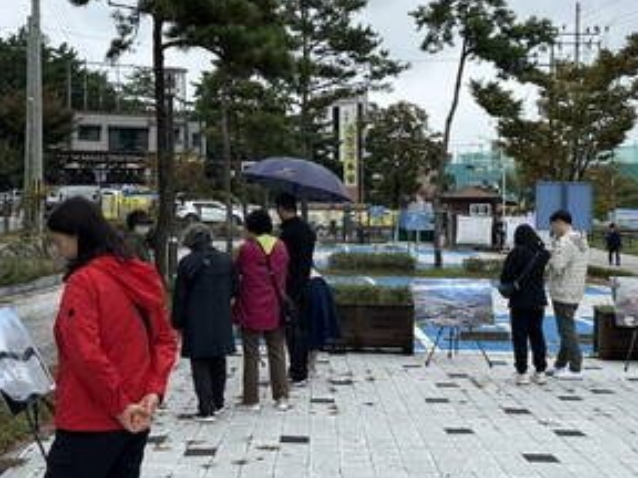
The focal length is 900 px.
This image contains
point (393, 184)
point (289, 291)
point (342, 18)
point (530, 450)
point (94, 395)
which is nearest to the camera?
point (94, 395)

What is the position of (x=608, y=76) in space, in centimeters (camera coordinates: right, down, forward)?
(821, -463, 2519)

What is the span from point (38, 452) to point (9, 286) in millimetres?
11932

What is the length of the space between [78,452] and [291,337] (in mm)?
5351

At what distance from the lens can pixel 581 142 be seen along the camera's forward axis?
25916 millimetres

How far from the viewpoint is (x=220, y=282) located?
23.1 feet

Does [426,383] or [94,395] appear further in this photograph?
[426,383]

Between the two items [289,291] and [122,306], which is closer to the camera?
[122,306]

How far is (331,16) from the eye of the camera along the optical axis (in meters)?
33.7

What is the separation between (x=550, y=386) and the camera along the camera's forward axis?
8819mm

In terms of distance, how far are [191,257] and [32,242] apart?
561 inches

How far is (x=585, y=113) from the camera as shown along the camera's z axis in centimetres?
2554

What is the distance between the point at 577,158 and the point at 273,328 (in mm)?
20522

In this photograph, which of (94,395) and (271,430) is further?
(271,430)

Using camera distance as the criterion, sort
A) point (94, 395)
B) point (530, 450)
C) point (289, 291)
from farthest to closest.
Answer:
1. point (289, 291)
2. point (530, 450)
3. point (94, 395)

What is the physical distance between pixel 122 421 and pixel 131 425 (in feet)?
0.12

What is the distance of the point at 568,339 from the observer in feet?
30.2

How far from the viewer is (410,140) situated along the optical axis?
56592mm

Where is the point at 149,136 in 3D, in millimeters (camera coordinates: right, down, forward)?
(-13410, -8186, 70755)

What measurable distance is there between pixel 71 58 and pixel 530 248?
6729cm

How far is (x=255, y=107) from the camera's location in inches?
1163

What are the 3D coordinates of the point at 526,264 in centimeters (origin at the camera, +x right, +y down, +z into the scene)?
(199, 24, 857)

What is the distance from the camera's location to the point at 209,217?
38229 mm
